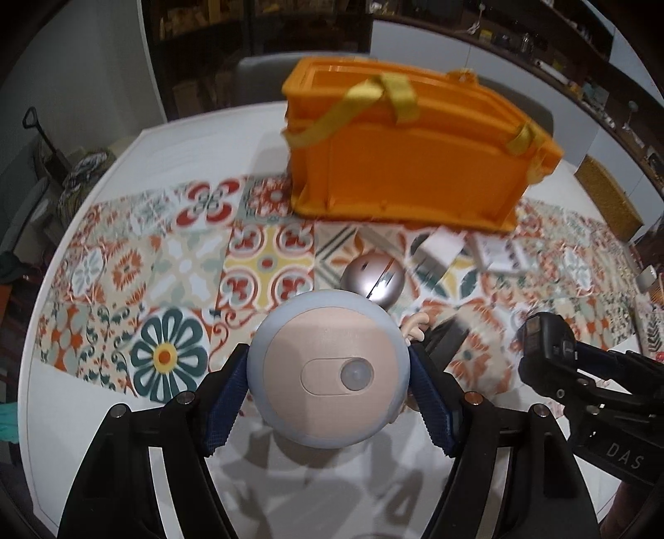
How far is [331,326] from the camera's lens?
96mm

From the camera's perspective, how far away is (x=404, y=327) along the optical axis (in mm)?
213

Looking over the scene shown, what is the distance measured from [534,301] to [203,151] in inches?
21.32

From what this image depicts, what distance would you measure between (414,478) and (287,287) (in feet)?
0.660

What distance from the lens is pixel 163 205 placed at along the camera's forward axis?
0.291 m

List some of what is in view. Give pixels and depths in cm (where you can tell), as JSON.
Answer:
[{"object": "table", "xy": [76, 421]}, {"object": "dome", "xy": [328, 373], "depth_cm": 8.9}]

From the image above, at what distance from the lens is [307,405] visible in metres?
0.087

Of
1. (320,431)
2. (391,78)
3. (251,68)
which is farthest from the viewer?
(251,68)

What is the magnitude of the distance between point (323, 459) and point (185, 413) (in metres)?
0.139

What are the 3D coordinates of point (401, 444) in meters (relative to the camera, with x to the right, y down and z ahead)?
(0.057, 0.127, 0.164)

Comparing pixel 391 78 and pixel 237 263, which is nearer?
pixel 391 78

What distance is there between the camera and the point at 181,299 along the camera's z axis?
221 mm

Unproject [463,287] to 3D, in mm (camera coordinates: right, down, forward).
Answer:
(139, 5, 237)

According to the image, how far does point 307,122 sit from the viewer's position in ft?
0.566

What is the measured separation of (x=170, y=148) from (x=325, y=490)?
0.570m

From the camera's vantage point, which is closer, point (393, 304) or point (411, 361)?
point (411, 361)

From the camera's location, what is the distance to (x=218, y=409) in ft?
0.230

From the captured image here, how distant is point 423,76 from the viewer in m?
0.250
